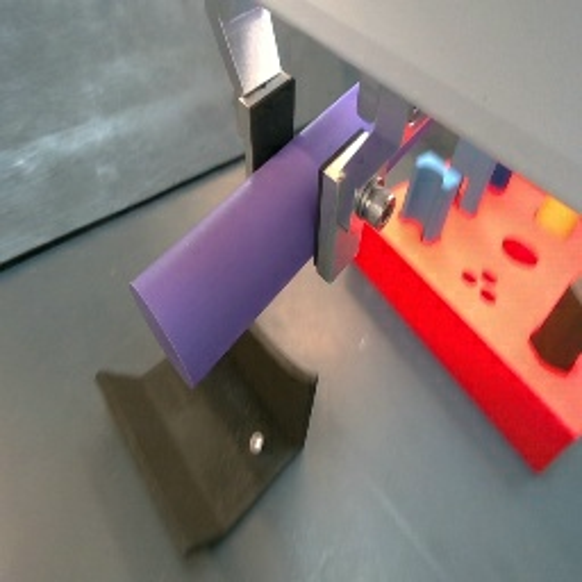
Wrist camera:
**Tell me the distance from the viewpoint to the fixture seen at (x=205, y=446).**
266 mm.

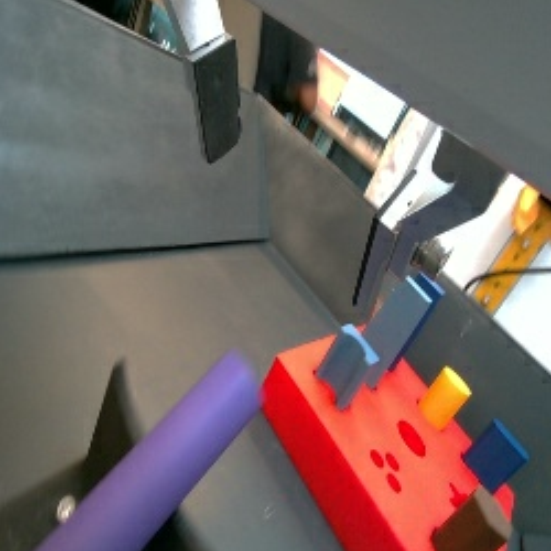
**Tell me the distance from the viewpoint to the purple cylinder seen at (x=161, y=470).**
164 mm.

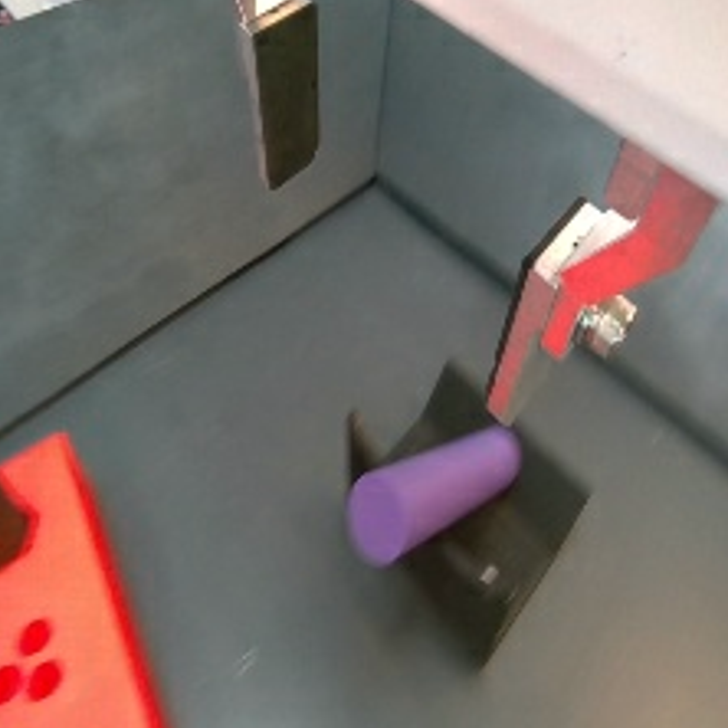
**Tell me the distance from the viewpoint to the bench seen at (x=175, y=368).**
427 mm.

